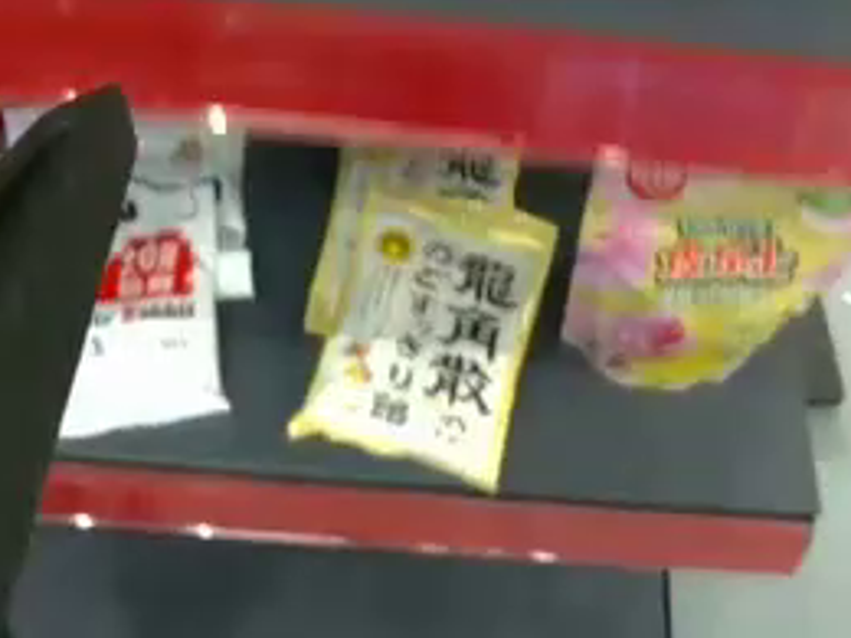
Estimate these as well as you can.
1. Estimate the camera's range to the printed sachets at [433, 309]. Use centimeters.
I'd estimate 71.4 cm.
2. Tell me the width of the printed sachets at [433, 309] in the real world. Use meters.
That'd be about 0.122 m.
